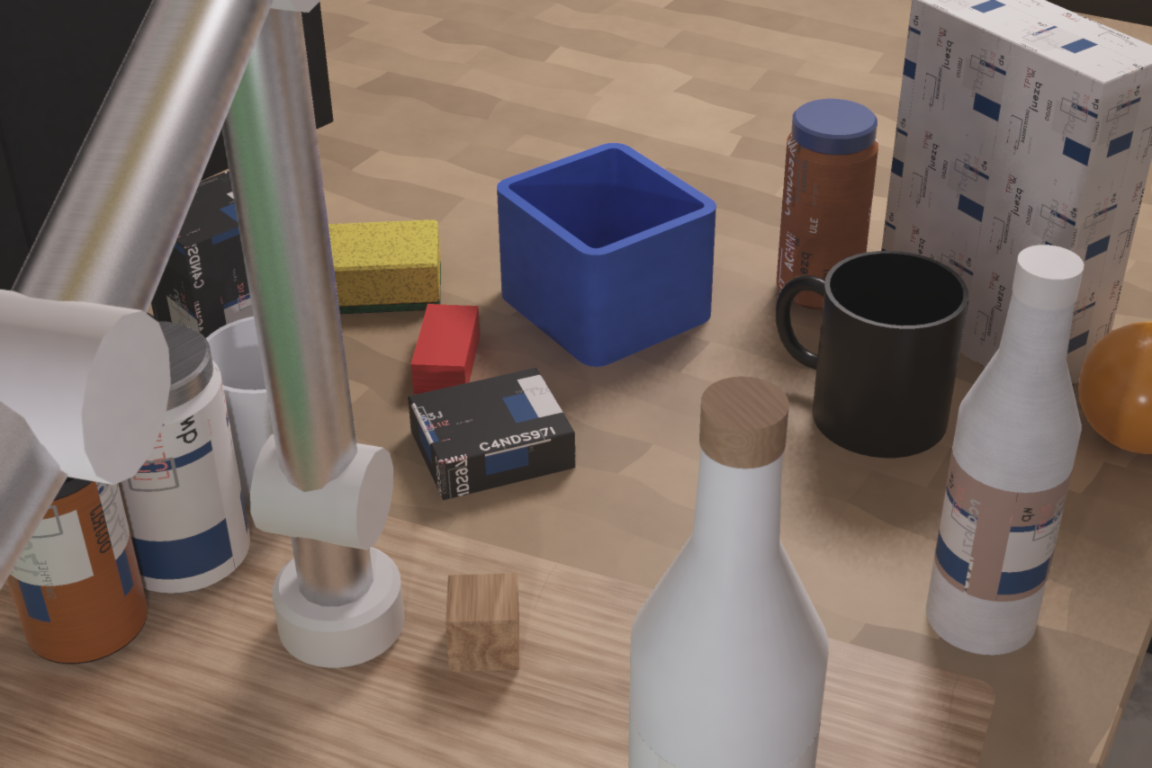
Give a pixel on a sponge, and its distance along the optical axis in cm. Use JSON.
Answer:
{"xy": [386, 265], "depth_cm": 110.4}

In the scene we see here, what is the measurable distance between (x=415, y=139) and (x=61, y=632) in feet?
2.013

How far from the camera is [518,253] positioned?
3.584 feet

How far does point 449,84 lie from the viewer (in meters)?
1.416

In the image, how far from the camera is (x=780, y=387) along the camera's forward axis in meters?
1.050

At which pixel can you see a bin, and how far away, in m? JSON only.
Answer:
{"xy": [616, 278], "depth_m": 1.036}

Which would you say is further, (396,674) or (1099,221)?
(1099,221)

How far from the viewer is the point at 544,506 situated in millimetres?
957

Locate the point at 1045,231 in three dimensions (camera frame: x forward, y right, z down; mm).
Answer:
(974, 288, -94)

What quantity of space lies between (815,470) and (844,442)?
3.0 centimetres

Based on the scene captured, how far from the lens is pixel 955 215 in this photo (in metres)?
1.035

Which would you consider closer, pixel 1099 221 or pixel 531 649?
pixel 531 649

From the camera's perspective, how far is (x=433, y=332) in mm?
1064

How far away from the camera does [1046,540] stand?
81.3cm

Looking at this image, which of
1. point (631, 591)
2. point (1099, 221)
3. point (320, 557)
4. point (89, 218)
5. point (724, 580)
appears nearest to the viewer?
point (89, 218)

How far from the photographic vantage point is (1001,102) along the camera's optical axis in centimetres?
96.6

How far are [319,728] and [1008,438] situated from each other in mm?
377

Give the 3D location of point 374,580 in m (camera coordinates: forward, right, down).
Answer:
(0.857, -0.108, 0.106)

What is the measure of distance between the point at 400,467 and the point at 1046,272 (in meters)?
0.426
